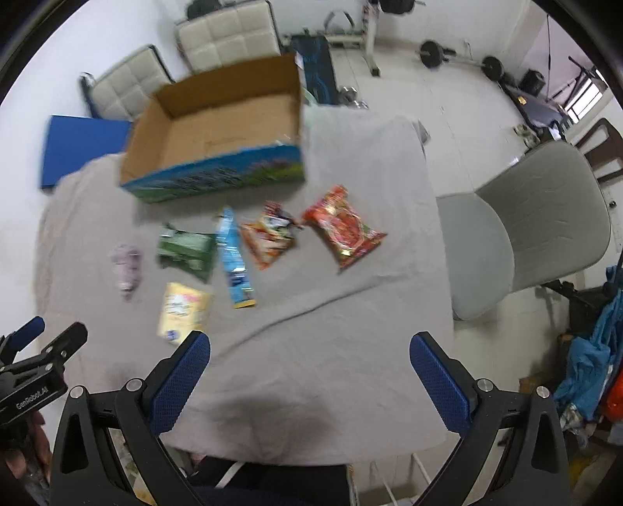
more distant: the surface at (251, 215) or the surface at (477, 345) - the surface at (477, 345)
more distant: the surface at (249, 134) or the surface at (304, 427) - the surface at (249, 134)
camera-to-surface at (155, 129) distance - 367 millimetres
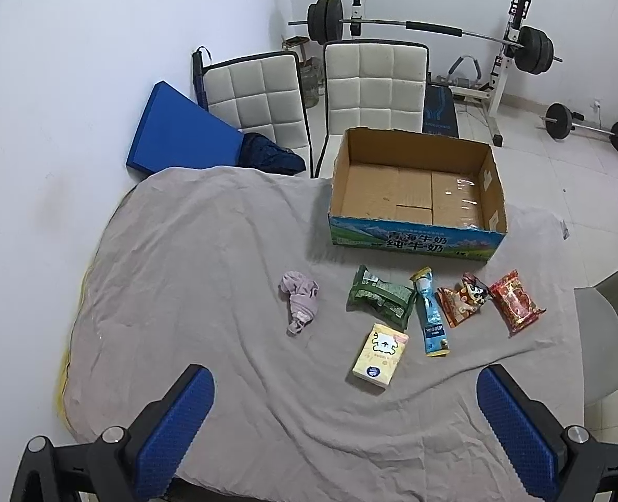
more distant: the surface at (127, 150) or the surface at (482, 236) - the surface at (127, 150)
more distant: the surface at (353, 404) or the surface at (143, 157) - the surface at (143, 157)
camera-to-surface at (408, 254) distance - 597 millimetres
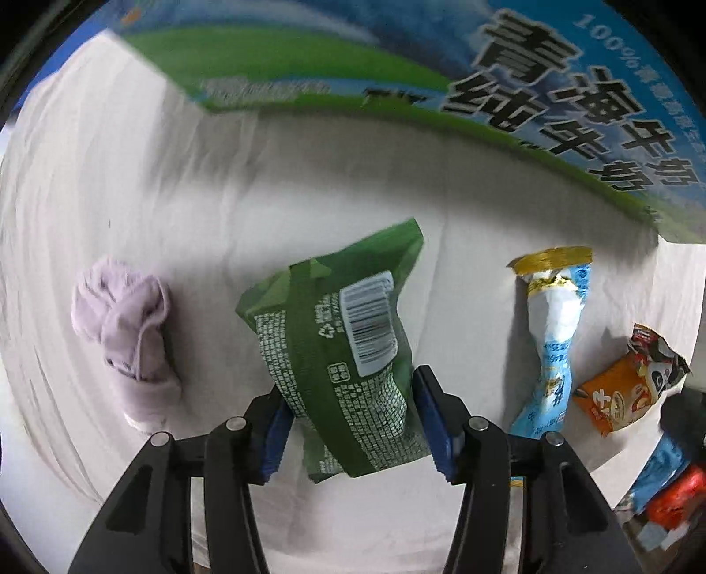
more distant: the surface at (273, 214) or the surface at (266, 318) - the surface at (273, 214)
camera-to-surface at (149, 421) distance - 134 millimetres
